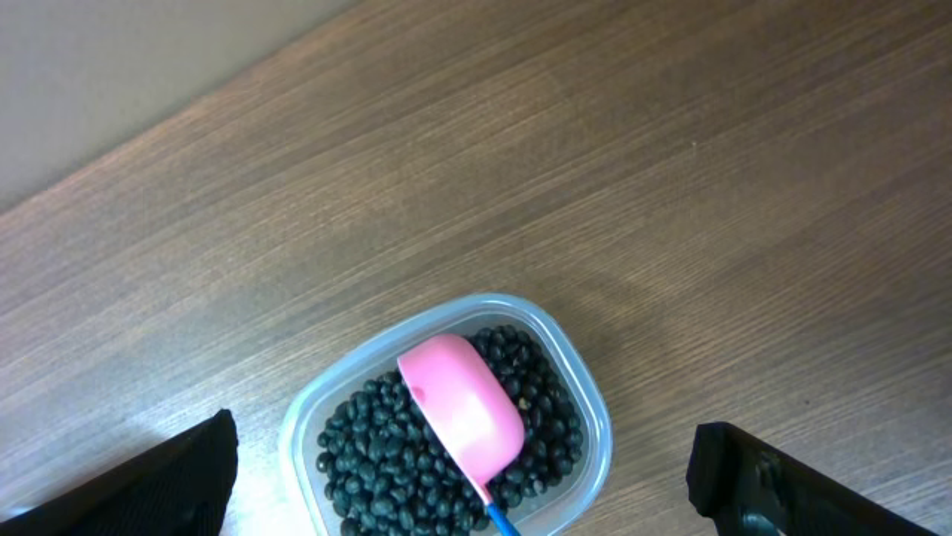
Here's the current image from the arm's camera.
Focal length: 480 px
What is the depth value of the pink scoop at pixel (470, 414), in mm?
216 mm.
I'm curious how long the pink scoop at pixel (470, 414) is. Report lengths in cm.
7.0 cm.
